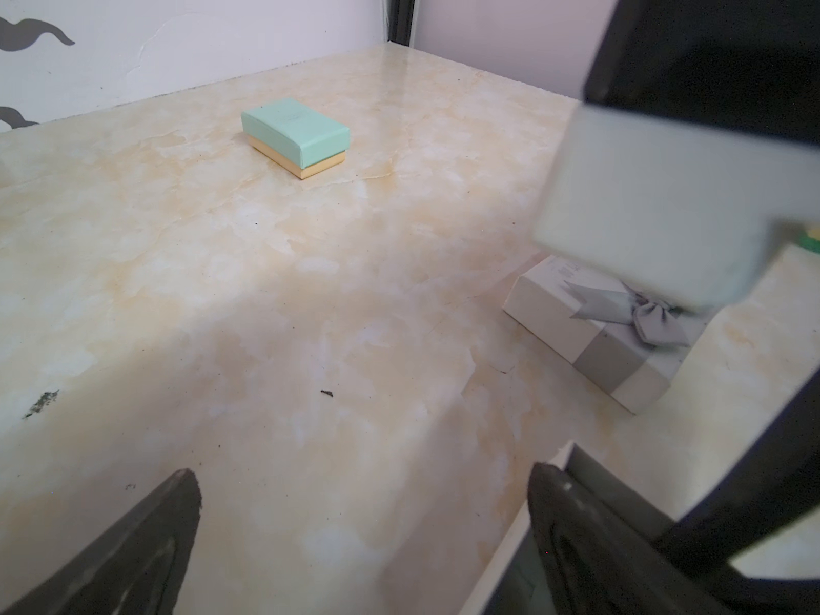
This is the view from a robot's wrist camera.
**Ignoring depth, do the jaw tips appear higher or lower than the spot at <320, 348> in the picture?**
lower

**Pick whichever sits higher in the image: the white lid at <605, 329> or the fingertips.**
the white lid at <605, 329>

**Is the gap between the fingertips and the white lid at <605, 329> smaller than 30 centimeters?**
yes

